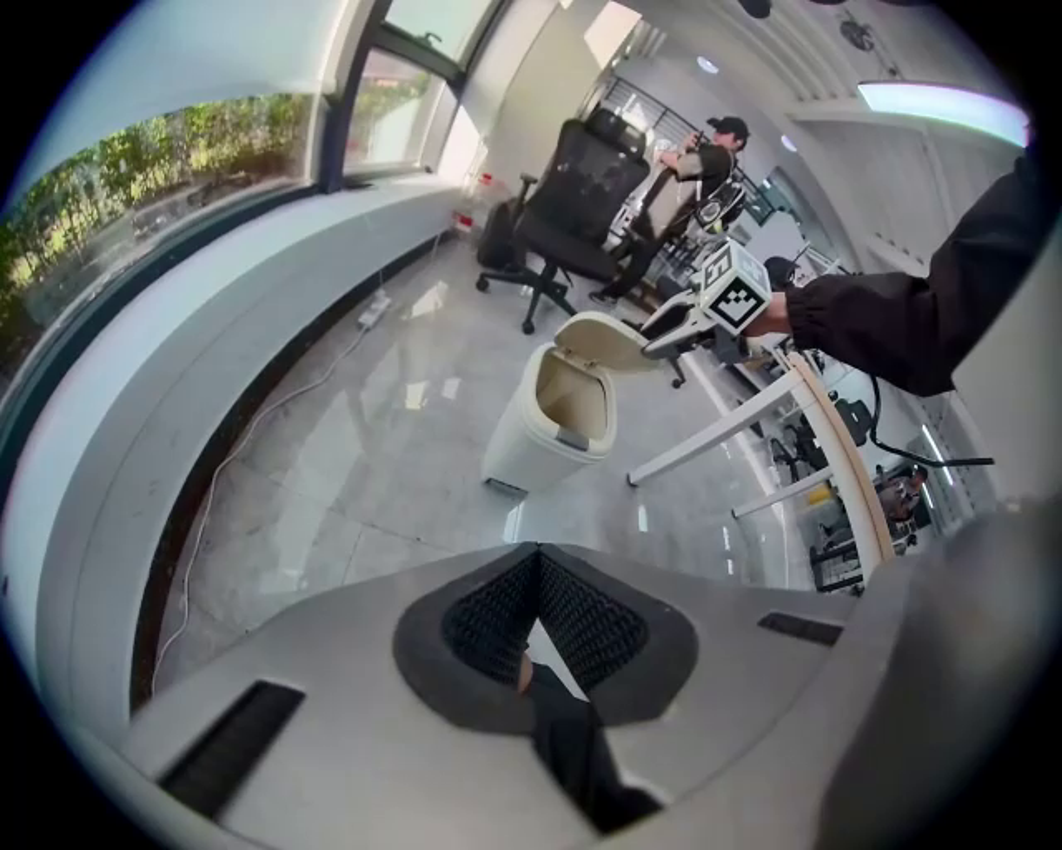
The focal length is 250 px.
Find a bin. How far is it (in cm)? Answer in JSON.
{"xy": [555, 429], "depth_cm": 44.3}
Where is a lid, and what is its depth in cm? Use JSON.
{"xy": [609, 344], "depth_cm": 41.3}
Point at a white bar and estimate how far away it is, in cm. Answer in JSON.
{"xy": [760, 503], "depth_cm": 111.4}
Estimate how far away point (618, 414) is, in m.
1.21
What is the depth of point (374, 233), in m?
0.72
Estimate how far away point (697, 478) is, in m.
1.25
